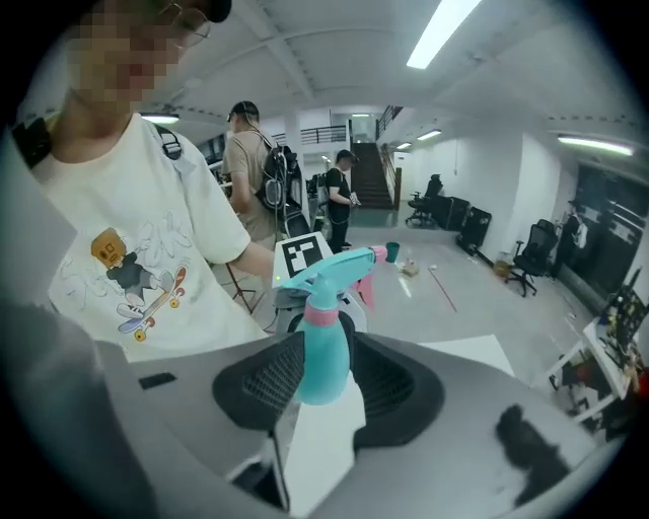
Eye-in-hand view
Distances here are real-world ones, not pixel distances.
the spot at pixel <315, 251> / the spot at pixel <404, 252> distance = 302.2 cm.
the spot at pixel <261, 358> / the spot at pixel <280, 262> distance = 13.3 cm.
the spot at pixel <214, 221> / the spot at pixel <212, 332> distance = 20.6 cm.
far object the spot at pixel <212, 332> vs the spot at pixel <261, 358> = The spot at pixel <212, 332>.
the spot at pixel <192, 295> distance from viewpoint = 20.1 cm.
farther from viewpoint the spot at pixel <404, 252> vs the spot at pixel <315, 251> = The spot at pixel <404, 252>.
